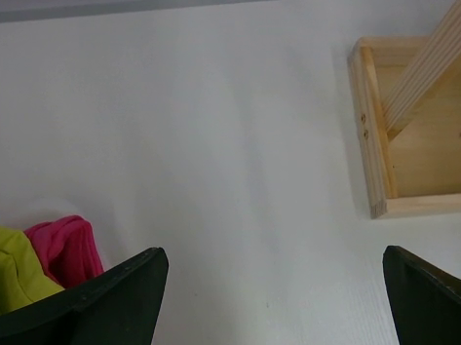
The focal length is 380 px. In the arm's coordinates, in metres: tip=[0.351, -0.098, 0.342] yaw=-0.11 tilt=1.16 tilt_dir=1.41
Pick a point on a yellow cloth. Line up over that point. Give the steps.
Yellow cloth: pixel (0, 279)
Spot straight below the gripper: (244, 299)
Error right in the image ~ -0.198 m
Error up in the image ~ 0.005 m
Image right, in the arm's axes = (cos(yaw), sin(yaw)) = (cos(-0.11), sin(-0.11)) = (0.994, -0.110)
Image up, in the arm's axes = (-sin(yaw), cos(yaw)) = (0.110, 0.994)
Move = error right * image right + error up * image up = -0.198 * (0.994, -0.110) + 0.005 * (0.110, 0.994) = (-0.196, 0.027) m
New position = tip + move = (0.351, -0.098) + (-0.196, 0.027) = (0.155, -0.071) m
Length of the move = sqrt((-0.196)**2 + 0.027**2) = 0.198 m
Already lined up (within 0.02 m)? 0.198 >= 0.02, so no
